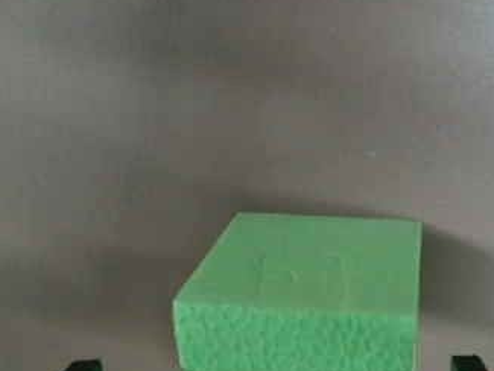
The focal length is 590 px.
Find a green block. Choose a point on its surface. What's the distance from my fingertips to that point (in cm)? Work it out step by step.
Where the fingertips would meet: at (279, 365), depth ≈ 16.4 cm
Green block: at (295, 315), depth ≈ 13.3 cm
Ahead = object depth − fingertip depth = 13.3 − 16.4 = -3.1 cm
Right of the fingertips ≈ 0.6 cm
Down from the fingertips ≈ -2.3 cm
Straight-line distance = √(ahead² + right² + down²) = √((-3.1)² + 0.6² + (-2.3)²) = 3.9 cm
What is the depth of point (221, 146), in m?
0.189
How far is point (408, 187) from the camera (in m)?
0.184
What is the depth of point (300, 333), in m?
0.134
